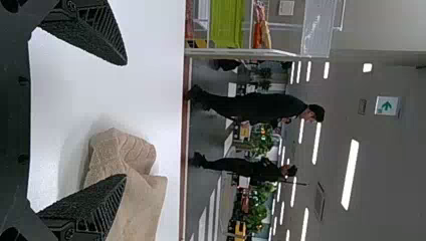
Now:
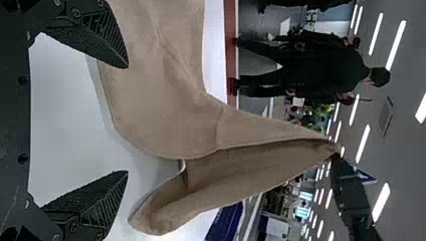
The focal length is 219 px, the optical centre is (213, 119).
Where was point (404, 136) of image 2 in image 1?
[336, 221]
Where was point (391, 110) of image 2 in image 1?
[323, 196]
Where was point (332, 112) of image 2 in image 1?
[275, 192]
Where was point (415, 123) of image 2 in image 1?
[342, 210]
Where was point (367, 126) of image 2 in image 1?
[306, 209]
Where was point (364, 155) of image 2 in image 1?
[307, 240]
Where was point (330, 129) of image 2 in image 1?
[274, 209]
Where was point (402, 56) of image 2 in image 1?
[323, 149]
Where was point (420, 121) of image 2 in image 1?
[346, 208]
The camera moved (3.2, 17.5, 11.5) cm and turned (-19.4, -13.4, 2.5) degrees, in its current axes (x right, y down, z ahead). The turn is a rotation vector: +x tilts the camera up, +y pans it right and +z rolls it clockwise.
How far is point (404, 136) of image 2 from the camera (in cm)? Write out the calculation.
Match in image 1: (336, 221)
Lens distortion: small
Without the rotation = (336, 221) rotated by (19.4, 13.4, -2.5) degrees = (401, 143)
Shift in y = 143 - 136 = 7 px, too small to triangulate
Depth: about 379.6 cm
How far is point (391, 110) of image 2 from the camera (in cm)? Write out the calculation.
Match in image 1: (323, 196)
Lens distortion: small
Without the rotation = (323, 196) rotated by (19.4, 13.4, -2.5) degrees = (390, 118)
Shift in y = 118 - 110 = 8 px, too small to triangulate
Depth: about 444.6 cm
